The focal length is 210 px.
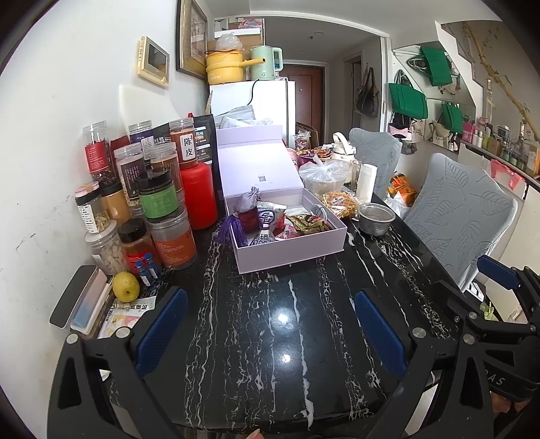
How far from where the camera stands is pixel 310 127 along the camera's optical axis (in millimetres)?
1433

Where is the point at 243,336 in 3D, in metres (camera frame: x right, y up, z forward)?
(-0.036, -0.153, 0.264)

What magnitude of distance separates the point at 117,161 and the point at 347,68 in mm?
3542

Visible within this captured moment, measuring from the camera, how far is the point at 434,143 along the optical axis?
169.3 cm

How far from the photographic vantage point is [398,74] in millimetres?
1353

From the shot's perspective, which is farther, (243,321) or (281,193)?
(281,193)

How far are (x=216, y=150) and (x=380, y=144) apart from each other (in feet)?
2.485

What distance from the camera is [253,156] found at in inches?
23.78

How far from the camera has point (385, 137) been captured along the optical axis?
0.816 meters

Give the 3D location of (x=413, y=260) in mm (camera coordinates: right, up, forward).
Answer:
(319, -71, 373)

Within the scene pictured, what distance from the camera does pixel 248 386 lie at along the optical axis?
0.200m

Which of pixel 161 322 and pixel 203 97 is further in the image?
pixel 203 97

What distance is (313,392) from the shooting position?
18.9cm

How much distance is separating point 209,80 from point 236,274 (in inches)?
45.30

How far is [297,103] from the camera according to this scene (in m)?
3.459

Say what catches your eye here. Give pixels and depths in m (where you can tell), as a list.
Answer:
- black marble table (270, 321): 0.287 m
- purple tassel (230, 228): 0.403 m
- grey drawstring pouch (248, 201): 0.445 m
- steel bowl (376, 218)
- open lilac box (290, 250): 0.377 m

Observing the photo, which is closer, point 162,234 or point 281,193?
point 162,234

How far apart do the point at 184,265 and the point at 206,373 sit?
0.222 meters
